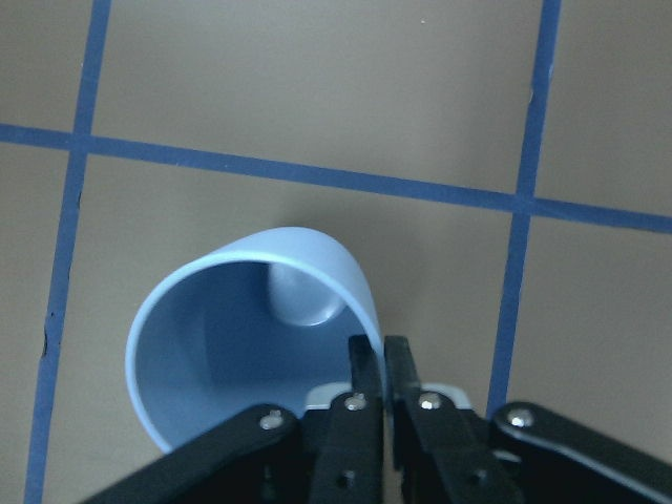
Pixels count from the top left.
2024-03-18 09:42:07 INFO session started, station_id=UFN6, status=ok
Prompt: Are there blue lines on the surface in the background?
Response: Yes, blue lines cross the surface.

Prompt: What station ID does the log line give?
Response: UFN6

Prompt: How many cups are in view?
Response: One

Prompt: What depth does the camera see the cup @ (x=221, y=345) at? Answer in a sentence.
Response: It's 194 mm away.

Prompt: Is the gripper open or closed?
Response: Closed on the rim

